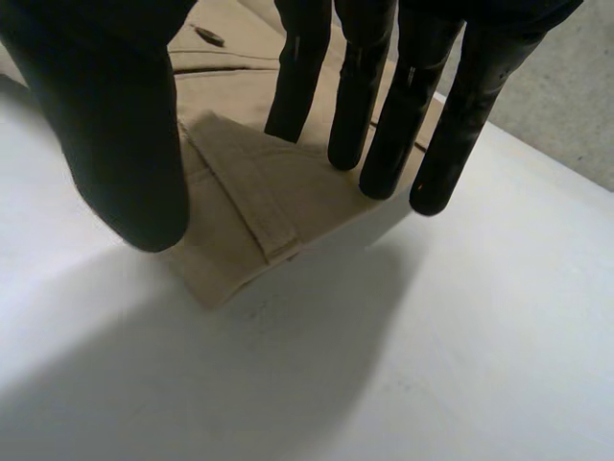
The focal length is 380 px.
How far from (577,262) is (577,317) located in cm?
7.9

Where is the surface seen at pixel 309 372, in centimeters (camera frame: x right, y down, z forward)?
(0.4, 9.6, 25.1)

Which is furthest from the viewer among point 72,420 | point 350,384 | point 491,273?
point 491,273

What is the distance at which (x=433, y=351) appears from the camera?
0.29 m

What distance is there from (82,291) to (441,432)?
252 mm

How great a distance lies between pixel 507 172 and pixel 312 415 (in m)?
0.40

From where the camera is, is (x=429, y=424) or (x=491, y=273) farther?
(x=491, y=273)

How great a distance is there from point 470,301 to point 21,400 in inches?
12.80

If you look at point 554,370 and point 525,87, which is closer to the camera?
point 554,370

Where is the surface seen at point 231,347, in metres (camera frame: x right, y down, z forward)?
(-0.047, 0.078, 0.245)

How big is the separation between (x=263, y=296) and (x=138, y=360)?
90 mm

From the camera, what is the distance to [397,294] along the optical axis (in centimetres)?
31.4

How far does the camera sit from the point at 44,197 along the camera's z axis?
263mm

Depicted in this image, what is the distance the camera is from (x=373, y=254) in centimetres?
33.0

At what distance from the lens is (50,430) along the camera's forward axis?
19.2 centimetres

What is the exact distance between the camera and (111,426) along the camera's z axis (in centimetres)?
20.0

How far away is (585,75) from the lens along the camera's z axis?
0.50 metres

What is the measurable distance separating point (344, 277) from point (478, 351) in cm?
12.2

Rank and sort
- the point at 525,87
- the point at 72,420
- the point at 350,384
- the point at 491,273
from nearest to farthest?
the point at 72,420 → the point at 350,384 → the point at 491,273 → the point at 525,87

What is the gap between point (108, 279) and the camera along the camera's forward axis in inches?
9.65

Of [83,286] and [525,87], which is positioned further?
[525,87]

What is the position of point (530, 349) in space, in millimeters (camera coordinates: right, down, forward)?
(191, 102, 315)

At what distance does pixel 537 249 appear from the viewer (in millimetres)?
400
